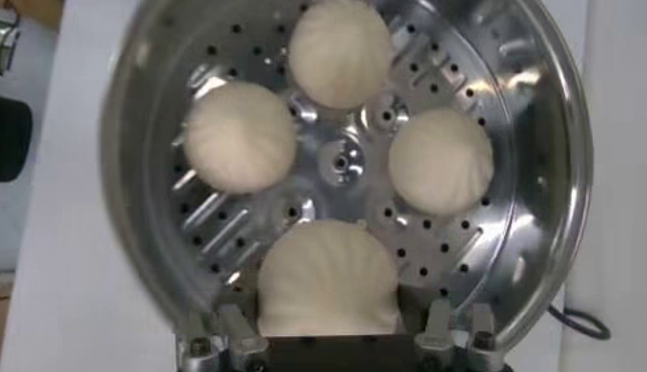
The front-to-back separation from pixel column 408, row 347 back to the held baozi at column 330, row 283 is 0.071 m.
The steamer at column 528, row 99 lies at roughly 0.303 m from the camera.
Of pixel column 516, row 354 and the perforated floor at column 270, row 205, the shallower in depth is the perforated floor at column 270, row 205.
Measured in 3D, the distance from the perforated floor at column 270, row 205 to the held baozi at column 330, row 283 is 0.097 m.
